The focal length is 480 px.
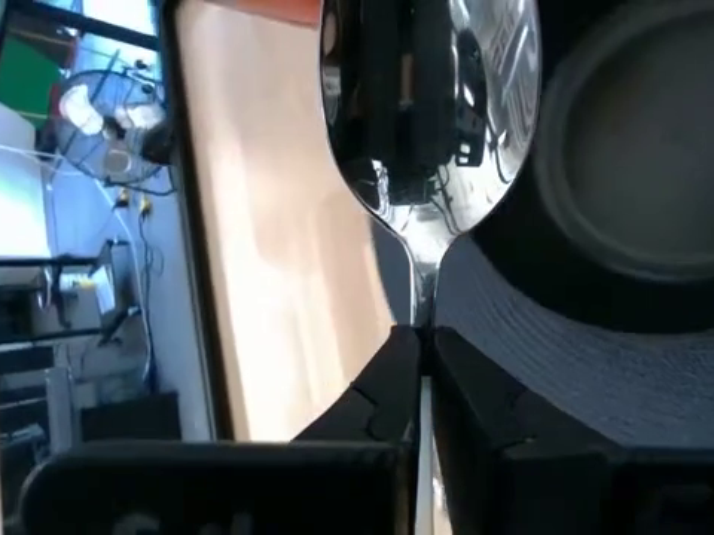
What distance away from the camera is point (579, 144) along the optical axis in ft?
0.75

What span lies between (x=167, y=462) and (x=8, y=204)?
505.6 centimetres

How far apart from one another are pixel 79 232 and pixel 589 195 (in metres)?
4.68

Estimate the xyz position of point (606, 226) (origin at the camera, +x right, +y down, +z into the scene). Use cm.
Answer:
(11.9, -2.0, 22.4)

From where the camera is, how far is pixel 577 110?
0.23m

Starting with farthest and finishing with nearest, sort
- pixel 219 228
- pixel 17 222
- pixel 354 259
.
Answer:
pixel 17 222 > pixel 219 228 > pixel 354 259

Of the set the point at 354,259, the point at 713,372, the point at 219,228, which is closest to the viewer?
the point at 713,372

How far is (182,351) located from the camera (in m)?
2.77

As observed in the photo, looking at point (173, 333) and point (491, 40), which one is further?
point (173, 333)

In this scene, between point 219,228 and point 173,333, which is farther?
point 173,333

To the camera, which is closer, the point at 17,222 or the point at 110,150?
the point at 110,150

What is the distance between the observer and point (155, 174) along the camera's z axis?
2742 mm

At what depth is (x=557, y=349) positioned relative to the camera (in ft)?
0.79

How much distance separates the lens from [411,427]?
6.5cm

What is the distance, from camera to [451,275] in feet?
0.95

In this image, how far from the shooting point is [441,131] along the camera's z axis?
0.11m

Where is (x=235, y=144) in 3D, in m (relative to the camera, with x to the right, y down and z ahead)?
(-0.122, -0.124, 0.491)

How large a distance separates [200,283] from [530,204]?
0.39 m

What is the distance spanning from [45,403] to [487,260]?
345.5 centimetres

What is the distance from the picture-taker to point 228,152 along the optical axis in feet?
1.65

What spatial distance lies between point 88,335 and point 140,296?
739 mm

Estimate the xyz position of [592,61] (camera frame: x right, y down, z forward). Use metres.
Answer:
(0.109, -0.095, 0.216)

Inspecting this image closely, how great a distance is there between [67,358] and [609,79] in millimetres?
4338
